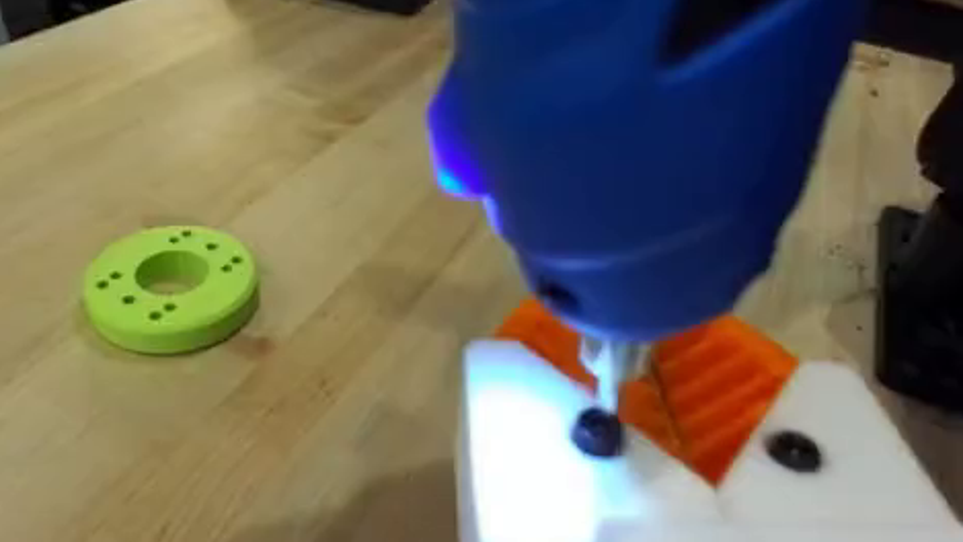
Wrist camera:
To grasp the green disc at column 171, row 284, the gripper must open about 0.087 m.
